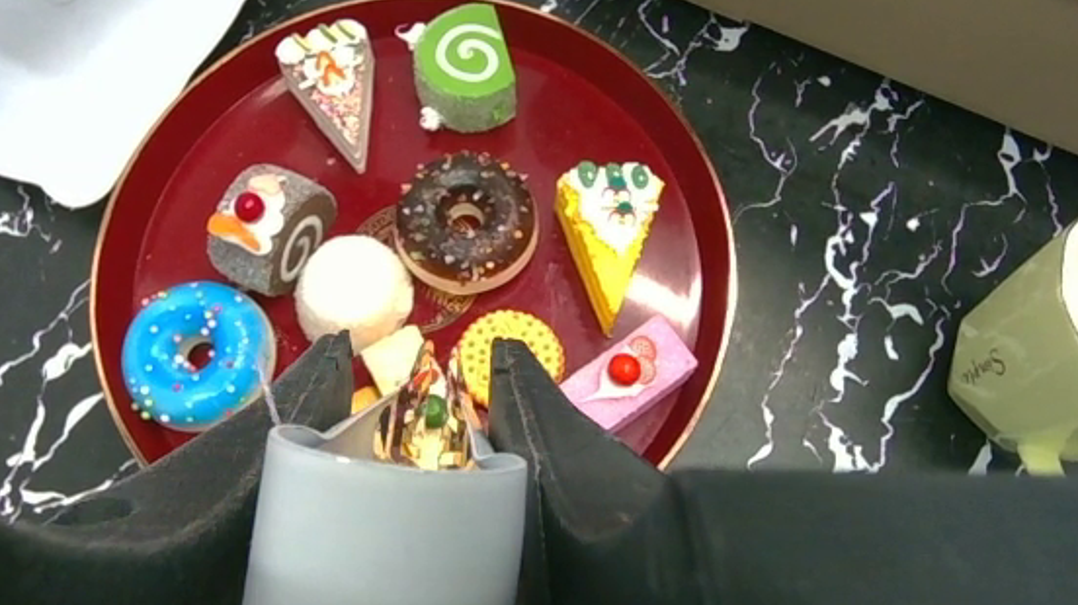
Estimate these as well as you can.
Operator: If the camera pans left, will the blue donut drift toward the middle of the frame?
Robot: yes
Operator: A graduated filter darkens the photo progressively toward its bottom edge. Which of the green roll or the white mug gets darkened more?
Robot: the white mug
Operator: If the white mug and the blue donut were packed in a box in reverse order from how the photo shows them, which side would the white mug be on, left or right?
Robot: left
